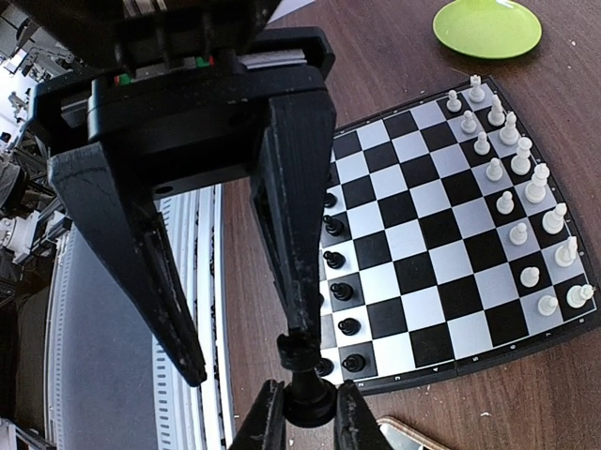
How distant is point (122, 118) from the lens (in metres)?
0.07

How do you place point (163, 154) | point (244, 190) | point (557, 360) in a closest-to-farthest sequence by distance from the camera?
point (163, 154) → point (557, 360) → point (244, 190)

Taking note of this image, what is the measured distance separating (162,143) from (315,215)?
0.163 ft

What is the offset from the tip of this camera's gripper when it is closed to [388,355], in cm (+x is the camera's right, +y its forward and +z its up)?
(6.7, 14.9, -5.5)

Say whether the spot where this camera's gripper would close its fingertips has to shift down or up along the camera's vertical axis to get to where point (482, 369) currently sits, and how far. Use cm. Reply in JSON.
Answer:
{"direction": "down", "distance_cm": 6.0}

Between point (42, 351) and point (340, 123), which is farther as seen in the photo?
point (42, 351)

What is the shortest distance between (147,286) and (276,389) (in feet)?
0.15

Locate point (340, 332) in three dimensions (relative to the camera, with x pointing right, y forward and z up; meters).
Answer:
(0.031, 0.267, -0.096)

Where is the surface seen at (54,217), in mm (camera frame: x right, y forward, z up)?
(-687, 689, 13)

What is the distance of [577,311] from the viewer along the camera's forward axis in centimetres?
18.1

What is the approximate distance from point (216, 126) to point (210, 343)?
31.5 cm

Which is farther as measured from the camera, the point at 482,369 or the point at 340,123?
the point at 340,123

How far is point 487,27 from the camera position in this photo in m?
0.33

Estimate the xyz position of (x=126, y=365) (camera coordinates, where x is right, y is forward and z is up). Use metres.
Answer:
(-0.263, 0.386, -0.210)

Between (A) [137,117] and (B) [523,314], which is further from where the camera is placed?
(B) [523,314]

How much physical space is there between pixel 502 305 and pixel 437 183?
125 millimetres

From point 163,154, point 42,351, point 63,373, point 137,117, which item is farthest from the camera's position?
point 42,351

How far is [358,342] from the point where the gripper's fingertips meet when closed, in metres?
0.18

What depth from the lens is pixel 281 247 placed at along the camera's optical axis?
0.311 feet

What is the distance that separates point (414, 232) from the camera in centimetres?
27.1

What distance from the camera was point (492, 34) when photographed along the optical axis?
322 millimetres

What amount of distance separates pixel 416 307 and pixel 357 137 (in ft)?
0.63

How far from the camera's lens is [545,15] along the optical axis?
0.982 feet

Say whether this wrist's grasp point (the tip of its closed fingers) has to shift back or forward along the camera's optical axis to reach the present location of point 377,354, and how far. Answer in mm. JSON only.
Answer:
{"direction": "forward", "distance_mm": 153}

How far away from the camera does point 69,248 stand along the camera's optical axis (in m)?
0.61

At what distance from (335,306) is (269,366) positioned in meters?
0.10

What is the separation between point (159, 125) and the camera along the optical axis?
0.08 metres
